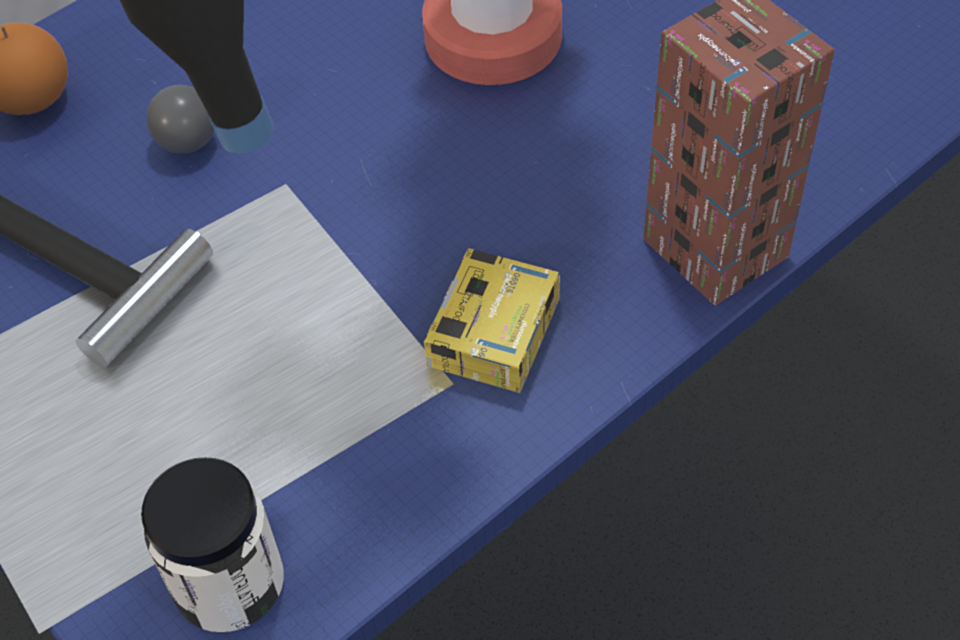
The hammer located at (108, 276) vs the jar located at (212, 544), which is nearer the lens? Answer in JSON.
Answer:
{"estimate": "jar"}
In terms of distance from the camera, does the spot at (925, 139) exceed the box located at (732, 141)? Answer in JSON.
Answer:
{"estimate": true}
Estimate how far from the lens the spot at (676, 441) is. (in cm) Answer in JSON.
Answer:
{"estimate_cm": 164.6}
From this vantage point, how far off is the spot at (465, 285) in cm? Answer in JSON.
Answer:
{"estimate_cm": 93.9}
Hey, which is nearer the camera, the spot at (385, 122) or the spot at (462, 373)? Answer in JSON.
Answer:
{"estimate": "spot at (462, 373)"}
